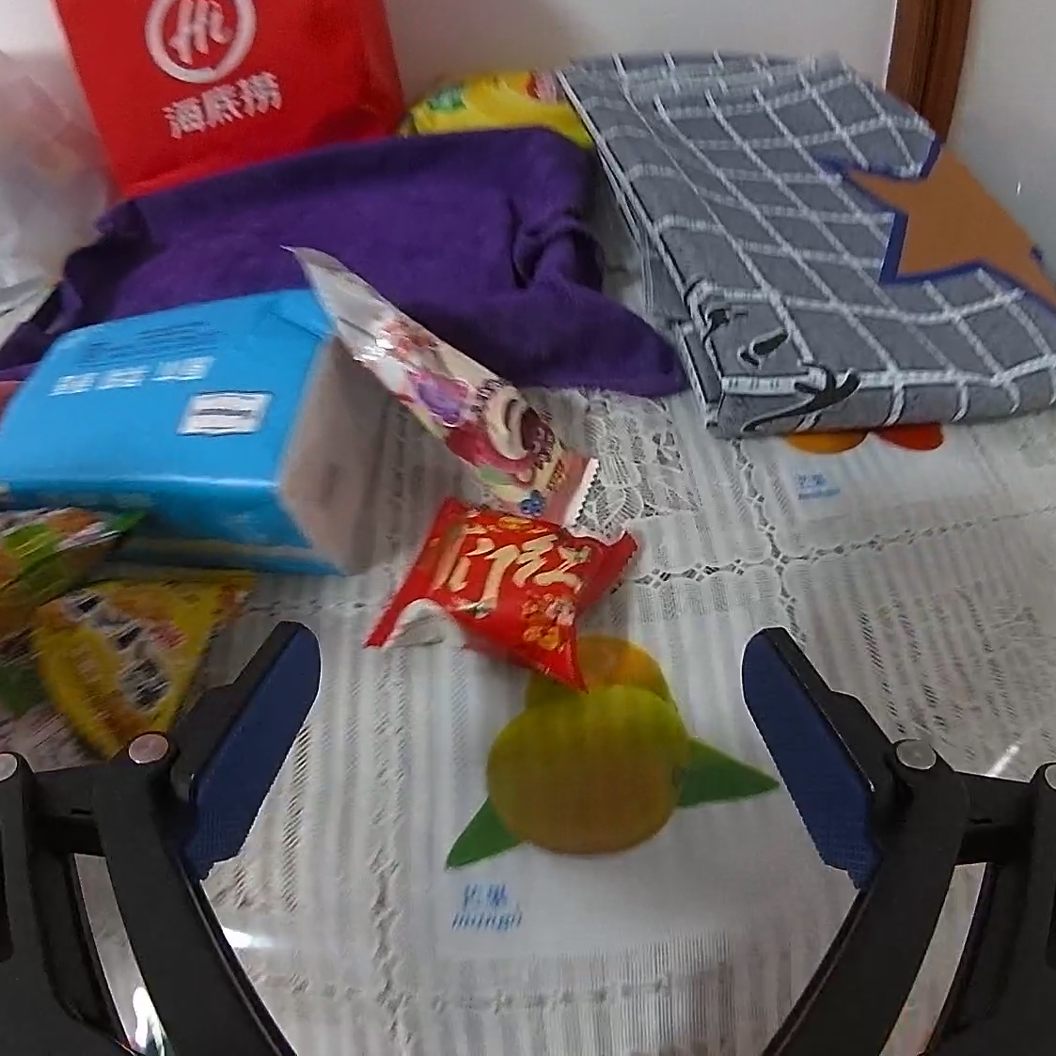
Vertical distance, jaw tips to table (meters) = 0.033
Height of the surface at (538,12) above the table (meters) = 0.108
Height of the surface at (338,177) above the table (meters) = 0.023
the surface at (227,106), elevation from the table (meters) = 0.092
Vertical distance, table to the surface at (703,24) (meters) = 0.100
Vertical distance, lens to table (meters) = 0.157
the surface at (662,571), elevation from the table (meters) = 0.000
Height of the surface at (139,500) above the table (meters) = 0.047
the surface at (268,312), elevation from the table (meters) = 0.060
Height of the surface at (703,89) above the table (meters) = 0.061
